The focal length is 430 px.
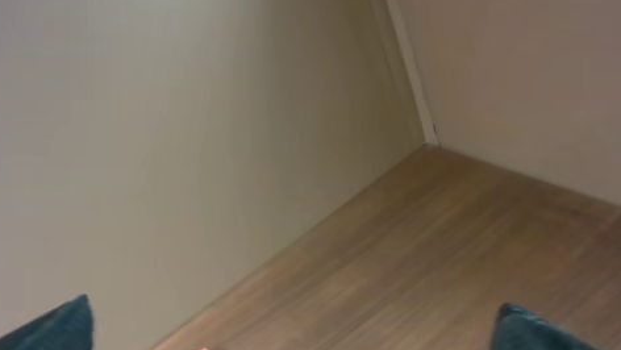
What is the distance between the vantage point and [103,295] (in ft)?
2.215

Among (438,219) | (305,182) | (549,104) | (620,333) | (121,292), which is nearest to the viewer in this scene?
(620,333)

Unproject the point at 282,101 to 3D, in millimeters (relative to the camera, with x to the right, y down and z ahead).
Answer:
(-50, -127, 738)

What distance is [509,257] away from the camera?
631mm

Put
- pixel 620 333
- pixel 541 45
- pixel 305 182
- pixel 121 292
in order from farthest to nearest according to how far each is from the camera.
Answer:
pixel 305 182
pixel 121 292
pixel 541 45
pixel 620 333

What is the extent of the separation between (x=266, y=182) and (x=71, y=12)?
39.8 centimetres

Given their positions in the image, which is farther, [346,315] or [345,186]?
[345,186]

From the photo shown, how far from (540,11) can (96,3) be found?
583mm

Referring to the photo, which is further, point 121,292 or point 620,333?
point 121,292

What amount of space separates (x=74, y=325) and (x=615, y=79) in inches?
24.75

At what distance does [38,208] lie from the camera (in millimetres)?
592

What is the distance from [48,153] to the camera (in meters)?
0.577

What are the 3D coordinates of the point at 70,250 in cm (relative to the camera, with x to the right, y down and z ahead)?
(-36.5, 11.5, 63.1)

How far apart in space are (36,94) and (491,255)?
0.681 m

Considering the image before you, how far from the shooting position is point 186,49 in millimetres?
630

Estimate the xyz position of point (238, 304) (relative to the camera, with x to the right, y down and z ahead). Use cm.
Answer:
(-12.8, 23.1, 76.0)

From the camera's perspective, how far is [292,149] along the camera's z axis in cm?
77.7

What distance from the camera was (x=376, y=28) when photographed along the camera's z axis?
0.791m

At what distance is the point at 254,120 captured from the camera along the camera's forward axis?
2.370 feet

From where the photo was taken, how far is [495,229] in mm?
682

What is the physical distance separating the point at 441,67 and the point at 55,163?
650 millimetres

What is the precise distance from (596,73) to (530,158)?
0.204m

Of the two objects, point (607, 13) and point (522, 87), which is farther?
point (522, 87)
